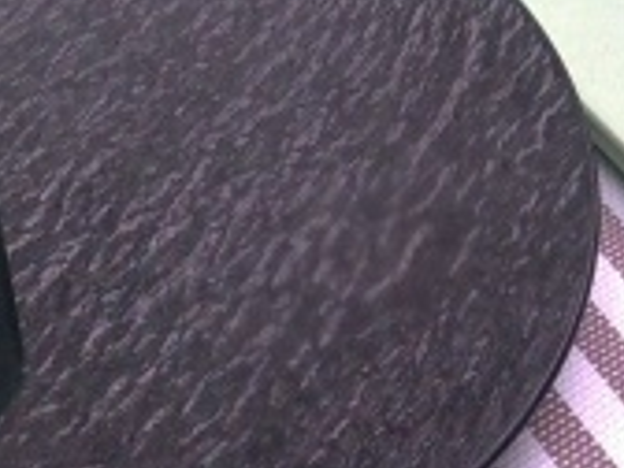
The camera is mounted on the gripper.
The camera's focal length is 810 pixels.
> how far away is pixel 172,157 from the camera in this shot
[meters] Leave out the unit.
0.190
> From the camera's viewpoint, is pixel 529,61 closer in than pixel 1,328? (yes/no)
no
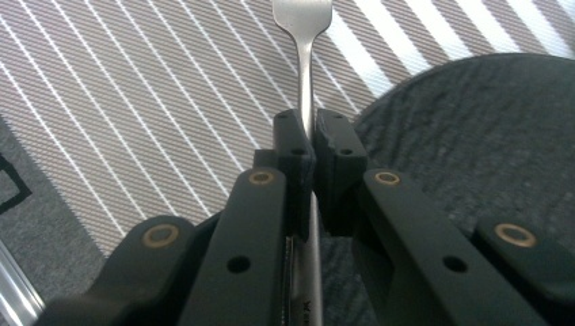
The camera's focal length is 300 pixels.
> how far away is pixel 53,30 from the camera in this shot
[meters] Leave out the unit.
0.144
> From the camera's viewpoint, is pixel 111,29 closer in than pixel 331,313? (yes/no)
no
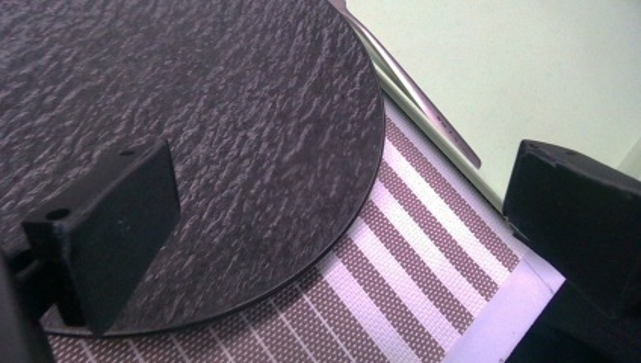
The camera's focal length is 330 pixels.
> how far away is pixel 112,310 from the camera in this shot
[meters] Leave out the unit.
0.063
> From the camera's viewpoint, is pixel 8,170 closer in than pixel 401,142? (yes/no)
yes
